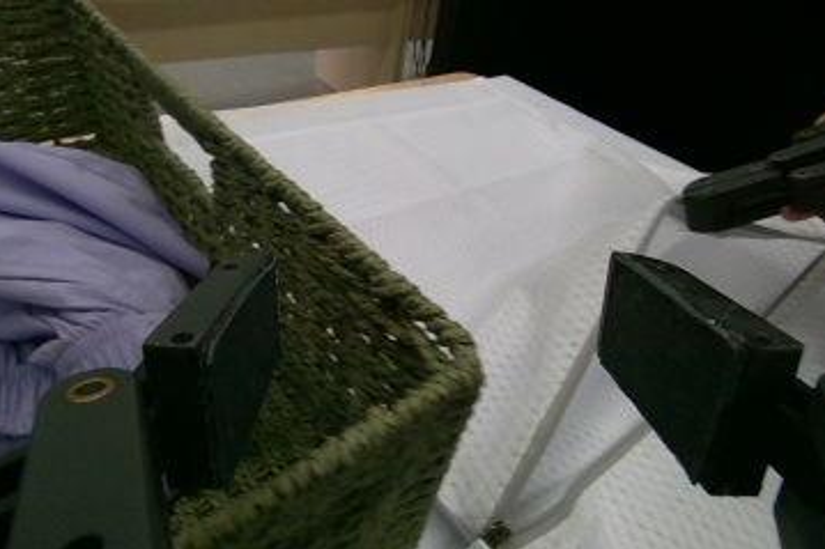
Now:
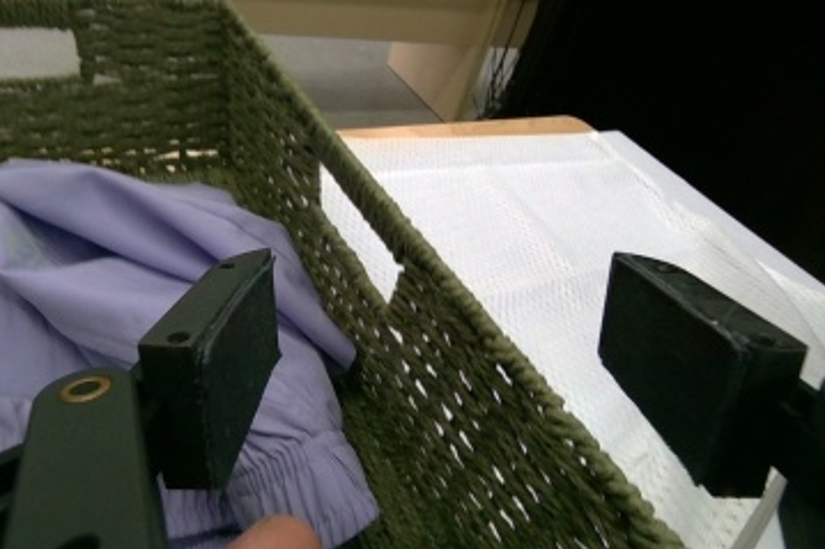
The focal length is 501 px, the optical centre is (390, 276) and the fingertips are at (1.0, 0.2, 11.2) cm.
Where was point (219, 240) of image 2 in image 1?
[56, 176]
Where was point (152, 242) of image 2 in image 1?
out of view
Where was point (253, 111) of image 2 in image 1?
[103, 77]
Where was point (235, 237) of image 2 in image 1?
[74, 173]
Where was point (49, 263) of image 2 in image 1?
out of view
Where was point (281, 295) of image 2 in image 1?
[129, 220]
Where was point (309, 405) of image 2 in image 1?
[140, 292]
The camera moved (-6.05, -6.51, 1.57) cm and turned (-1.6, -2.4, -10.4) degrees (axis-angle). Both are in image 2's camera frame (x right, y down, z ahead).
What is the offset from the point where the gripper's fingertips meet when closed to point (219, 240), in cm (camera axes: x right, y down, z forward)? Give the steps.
Match in image 1: (56, 176)
Lens distortion: small
Corrected for the turn = (56, 176) rotated by (1.6, 2.4, 10.4) degrees = (107, 108)
Disparity in y = 108 − 240 = -132 px
Pixels from centre = 108 − 276 = -168 px
Depth = (focal length × move down − pixels from centre × move ahead) ÷ disparity = (501 × (-6.51) − (-168) × 1.57) ÷ (-132) = (-3261.51 − (-263.76)) ÷ (-132) = -2997.75 ÷ (-132) = 22.7 cm
Right of the camera = (x − centre x) × depth ÷ focal length = (219 − 390) × 22.7 ÷ 501 = -7.7 cm
Down from the camera = (y − centre y) × depth ÷ focal length = (240 − 276) × 22.7 ÷ 501 = -1.6 cm
From the fingertips = (right, down, depth) − fingertips = (-7.7, -1.6, 22.7) − (1.0, 0.2, 11.2) = (-8.7, -1.8, 11.5) cm
Between the fingers? no
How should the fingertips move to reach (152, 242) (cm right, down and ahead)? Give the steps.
Match in image 1: out of view, so can't triangulate
Depth by eye ≈ 21.6 cm
Right of the camera = (x − centre x) × depth ÷ focal length = (152 − 390) × 21.6 ÷ 501 = -10.3 cm
Down from the camera = (y − centre y) × depth ÷ focal length = (242 − 276) × 21.6 ÷ 501 = -1.5 cm
From the fingertips = (right, down, depth) − fingertips = (-10.3, -1.5, 21.6) − (1.0, 0.2, 11.2) = (-11.3, -1.7, 10.4) cm
Between the fingers? no
